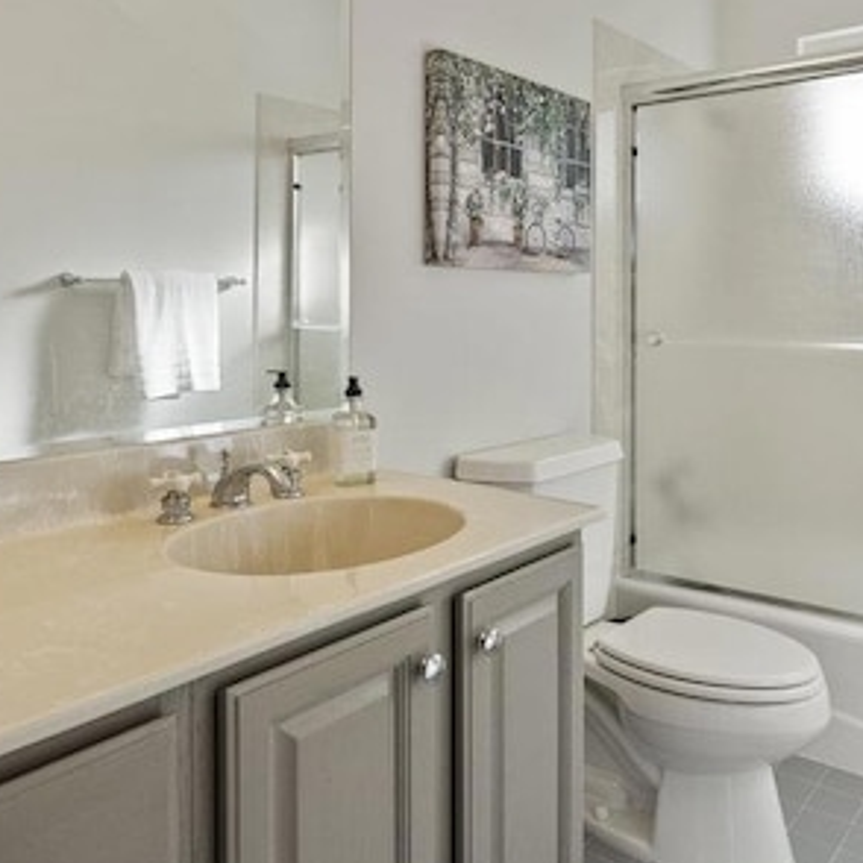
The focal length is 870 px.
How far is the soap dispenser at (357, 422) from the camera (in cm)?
157.2
